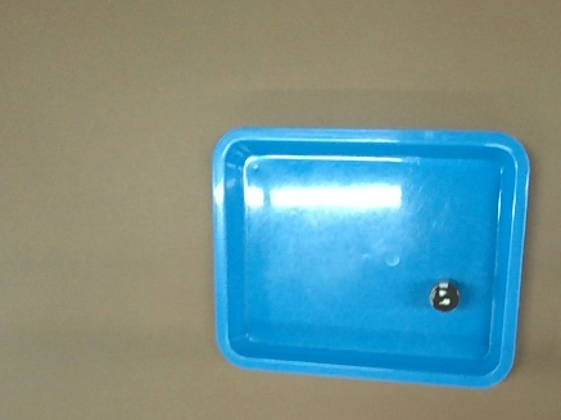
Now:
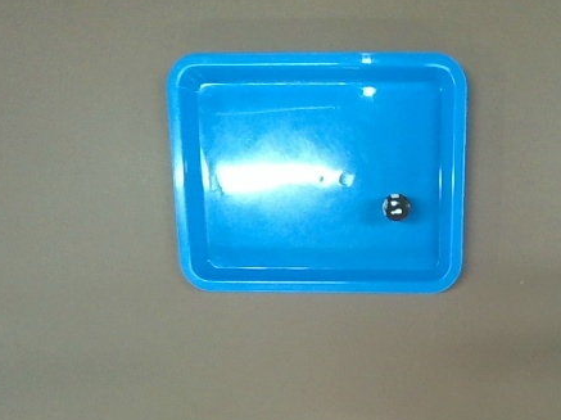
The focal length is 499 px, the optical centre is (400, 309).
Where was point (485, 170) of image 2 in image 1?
[547, 256]
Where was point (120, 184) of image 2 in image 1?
[163, 252]
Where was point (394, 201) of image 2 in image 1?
[443, 290]
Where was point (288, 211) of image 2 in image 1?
[330, 289]
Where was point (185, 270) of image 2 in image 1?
[221, 344]
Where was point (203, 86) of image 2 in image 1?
[250, 159]
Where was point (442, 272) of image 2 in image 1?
[492, 367]
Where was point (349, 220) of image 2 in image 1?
[395, 302]
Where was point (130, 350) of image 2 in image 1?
[163, 418]
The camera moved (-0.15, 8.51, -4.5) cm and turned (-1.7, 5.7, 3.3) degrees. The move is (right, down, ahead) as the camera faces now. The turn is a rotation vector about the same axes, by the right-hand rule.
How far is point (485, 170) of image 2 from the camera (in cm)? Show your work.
In image 1: (547, 256)
Lens distortion: small
With the camera's turn undone = (547, 256) rotated by (1.7, -5.7, -3.3) degrees = (491, 236)
Shift in y = 236 - 170 = 66 px
Pixels from centre = 236 - 309 = -73 px
Depth = (focal length * move down - pixels from centre * move ahead) / shift = (499 * 8.51 - (-73) * (-4.5)) / 66 = (4246.49 - 328.5) / 66 = 3917.99 / 66 = 59.4 cm
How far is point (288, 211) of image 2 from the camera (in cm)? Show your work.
In image 1: (330, 289)
Lens distortion: small
With the camera's turn undone = (330, 289) rotated by (1.7, -5.7, -3.3) degrees = (277, 279)
Shift in y = 279 - 211 = 68 px
Pixels from centre = 279 - 309 = -30 px
Depth = (focal length * move down - pixels from centre * move ahead) / shift = (499 * 8.51 - (-30) * (-4.5)) / 68 = (4246.49 - 135) / 68 = 4111.49 / 68 = 60.5 cm
